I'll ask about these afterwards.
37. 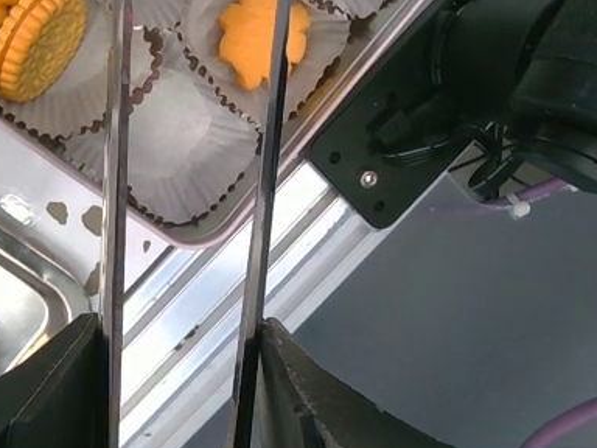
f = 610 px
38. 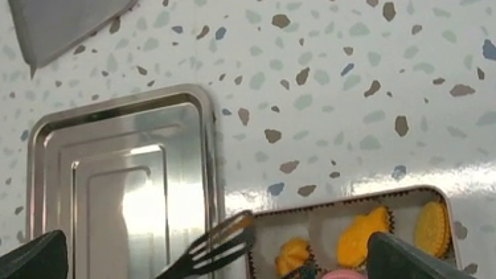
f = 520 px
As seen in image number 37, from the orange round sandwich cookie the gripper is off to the right.
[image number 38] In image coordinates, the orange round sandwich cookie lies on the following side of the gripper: right.
